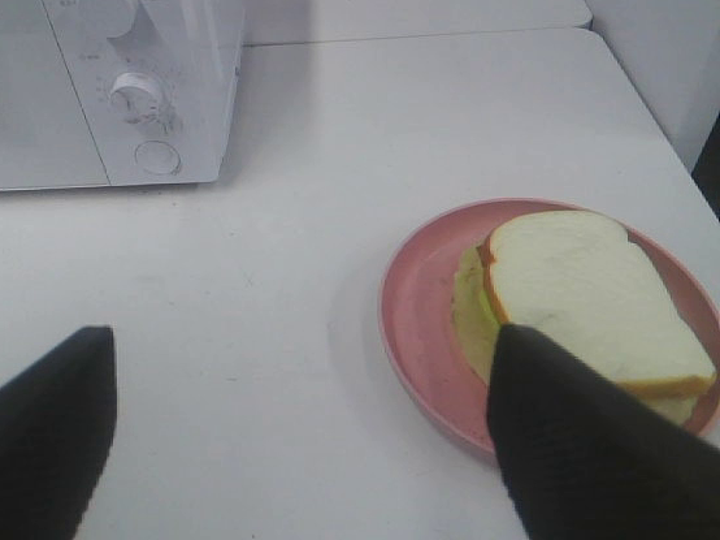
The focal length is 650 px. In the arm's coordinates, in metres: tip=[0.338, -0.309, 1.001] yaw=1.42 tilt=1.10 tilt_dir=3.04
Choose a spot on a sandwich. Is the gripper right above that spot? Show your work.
Sandwich: at (576, 293)
Going straight down, the gripper lands: below the image
Offset right in the image: about 0.154 m
Offset up in the image: about 0.167 m
Image right, in the arm's axes = (cos(yaw), sin(yaw)) = (cos(1.42), sin(1.42)) = (0.150, 0.989)
Image up, in the arm's axes = (-sin(yaw), cos(yaw)) = (-0.989, 0.150)
Move = offset right * image right + offset up * image up = 0.154 * (0.150, 0.989) + 0.167 * (-0.989, 0.150) = (-0.142, 0.177) m
Goal = tip + move = (0.338, -0.309) + (-0.142, 0.177) = (0.196, -0.132) m
Distance to move = sqrt((-0.142)^2 + 0.177^2) = 0.227 m
Lined up (within 0.02 m)? 0.227 >= 0.02, so no
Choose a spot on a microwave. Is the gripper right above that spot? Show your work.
Microwave: at (59, 59)
Going straight down, the gripper lands: below the image
Offset right in the image: about -0.181 m
Offset up in the image: about 0.333 m
Image right, in the arm's axes = (cos(yaw), sin(yaw)) = (cos(1.42), sin(1.42)) = (0.150, 0.989)
Image up, in the arm's axes = (-sin(yaw), cos(yaw)) = (-0.989, 0.150)
Move = offset right * image right + offset up * image up = -0.181 * (0.150, 0.989) + 0.333 * (-0.989, 0.150) = (-0.356, -0.129) m
Goal = tip + move = (0.338, -0.309) + (-0.356, -0.129) = (-0.018, -0.438) m
Distance to move = sqrt((-0.356)^2 + (-0.129)^2) = 0.379 m
Lined up (within 0.02 m)? 0.379 >= 0.02, so no
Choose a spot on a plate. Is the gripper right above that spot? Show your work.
Plate: at (421, 306)
Going straight down, the gripper lands: below the image
Offset right in the image: about 0.068 m
Offset up in the image: about 0.191 m
Image right, in the arm's axes = (cos(yaw), sin(yaw)) = (cos(1.42), sin(1.42)) = (0.150, 0.989)
Image up, in the arm's axes = (-sin(yaw), cos(yaw)) = (-0.989, 0.150)
Move = offset right * image right + offset up * image up = 0.068 * (0.150, 0.989) + 0.191 * (-0.989, 0.150) = (-0.179, 0.096) m
Goal = tip + move = (0.338, -0.309) + (-0.179, 0.096) = (0.159, -0.213) m
Distance to move = sqrt((-0.179)^2 + 0.096^2) = 0.203 m
Lined up (within 0.02 m)? 0.203 >= 0.02, so no
